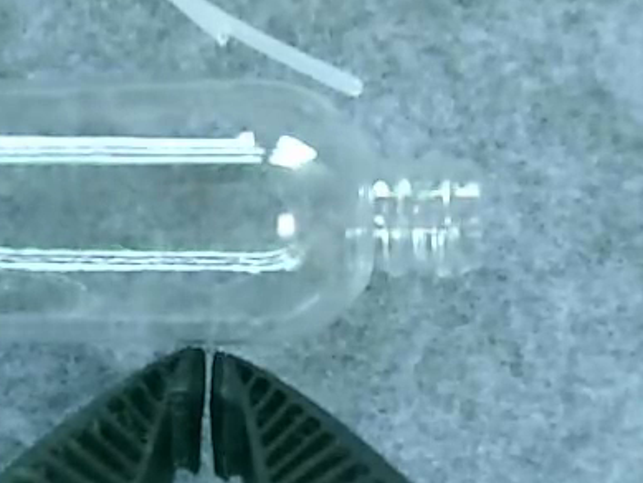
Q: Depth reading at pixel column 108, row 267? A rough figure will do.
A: 5 in
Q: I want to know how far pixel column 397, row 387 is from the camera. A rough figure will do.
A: 5 in
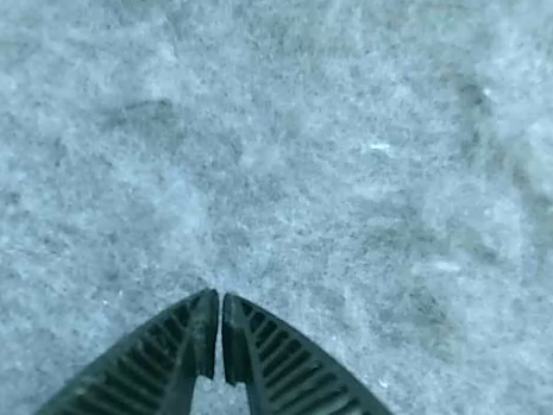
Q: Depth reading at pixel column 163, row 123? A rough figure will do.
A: 5 in
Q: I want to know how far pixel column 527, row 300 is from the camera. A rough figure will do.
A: 5 in
